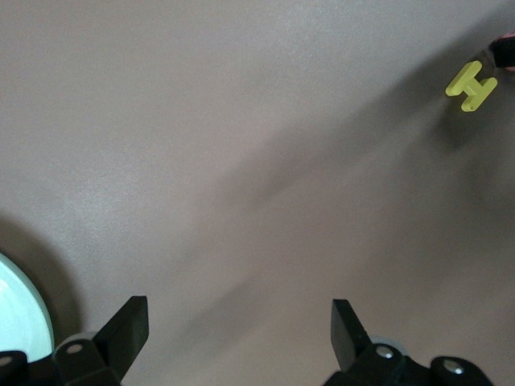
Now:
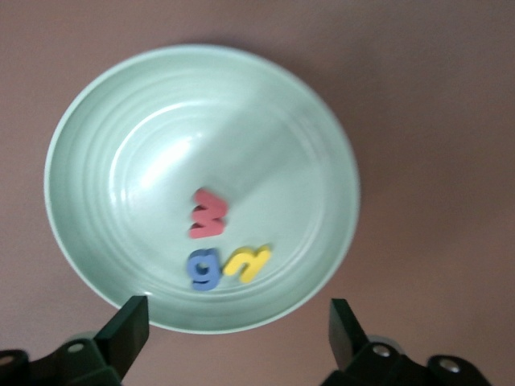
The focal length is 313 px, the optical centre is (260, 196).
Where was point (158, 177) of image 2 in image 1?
out of view
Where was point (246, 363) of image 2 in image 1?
out of view
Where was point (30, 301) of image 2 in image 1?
out of view
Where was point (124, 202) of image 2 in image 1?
out of view
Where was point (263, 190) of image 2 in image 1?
out of view
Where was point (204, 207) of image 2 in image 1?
out of view
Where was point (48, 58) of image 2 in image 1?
out of view
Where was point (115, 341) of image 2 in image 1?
on the gripper
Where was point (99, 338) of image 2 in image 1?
on the gripper
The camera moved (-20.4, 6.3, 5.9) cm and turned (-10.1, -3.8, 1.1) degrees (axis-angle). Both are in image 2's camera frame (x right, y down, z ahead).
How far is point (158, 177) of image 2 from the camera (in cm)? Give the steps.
In image 1: out of view, so can't triangulate
Depth by eye ~ 21.3 cm
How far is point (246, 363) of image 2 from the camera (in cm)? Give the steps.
In image 1: out of view, so can't triangulate
Depth by eye ~ 28.5 cm
